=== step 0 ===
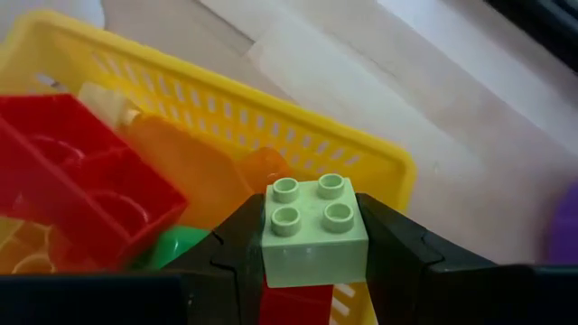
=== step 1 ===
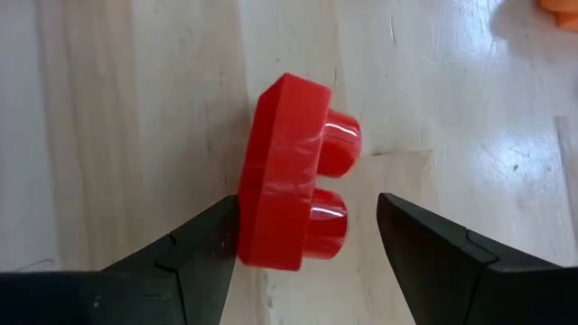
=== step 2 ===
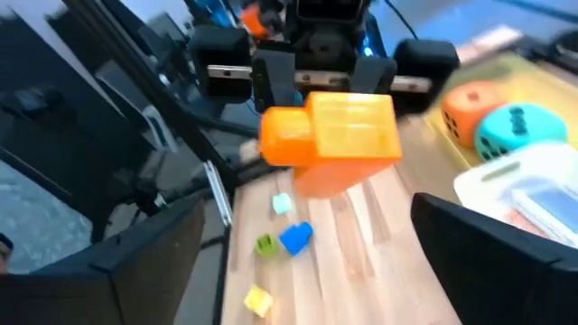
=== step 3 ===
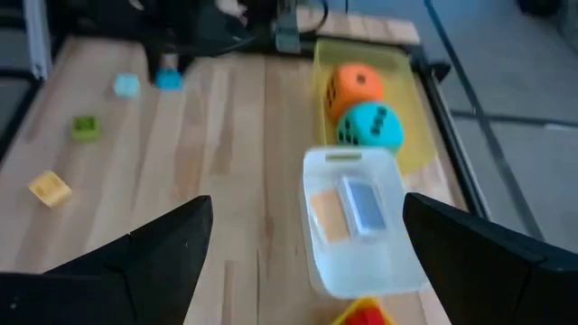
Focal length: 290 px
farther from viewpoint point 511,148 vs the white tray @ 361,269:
point 511,148
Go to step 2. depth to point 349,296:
43.2 cm
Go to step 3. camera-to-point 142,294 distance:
6.3 cm
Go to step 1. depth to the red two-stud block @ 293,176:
9.4 cm
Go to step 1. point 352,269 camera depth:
13.1 cm
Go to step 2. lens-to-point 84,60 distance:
324.1 cm
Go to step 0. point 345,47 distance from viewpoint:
18.0 cm
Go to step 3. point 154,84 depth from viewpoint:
39.1 cm
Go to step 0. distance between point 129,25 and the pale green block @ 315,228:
15.9 cm
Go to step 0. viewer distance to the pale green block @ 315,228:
8.9 cm
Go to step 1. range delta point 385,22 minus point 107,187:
3.7 cm
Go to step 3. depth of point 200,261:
9.4 cm
